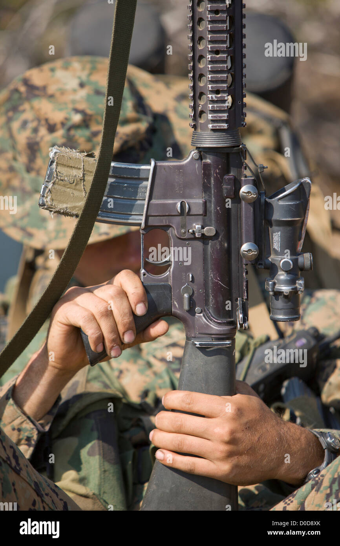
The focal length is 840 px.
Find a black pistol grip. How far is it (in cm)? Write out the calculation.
Location: (145, 321)
Edge pixels: (88, 358), (170, 291)
Size in pixels = √((170 - 88)² + (358 - 291)²) = 106 px
Real size ≈ 11.0 cm
Distance from the camera = focal length · real size / size in pixels = 840 · 11.0 / 106 = 87.2 cm
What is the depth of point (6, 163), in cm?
127.8
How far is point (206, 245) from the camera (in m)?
0.849
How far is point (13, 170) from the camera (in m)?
1.263
